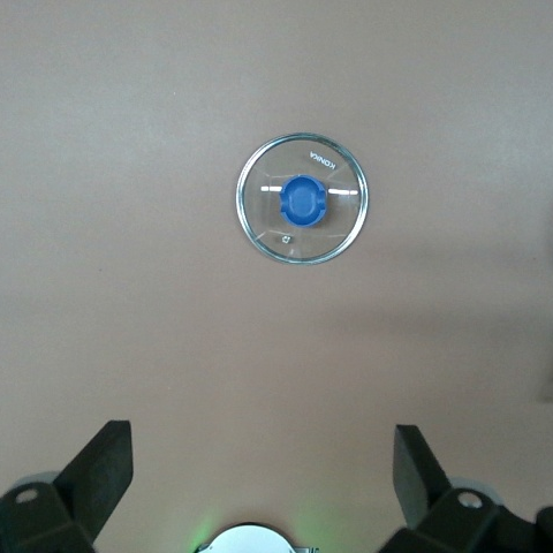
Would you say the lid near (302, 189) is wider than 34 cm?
no
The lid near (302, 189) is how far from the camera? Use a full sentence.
In camera coordinates, the lid near (302, 189) has a depth of 53.6 cm.
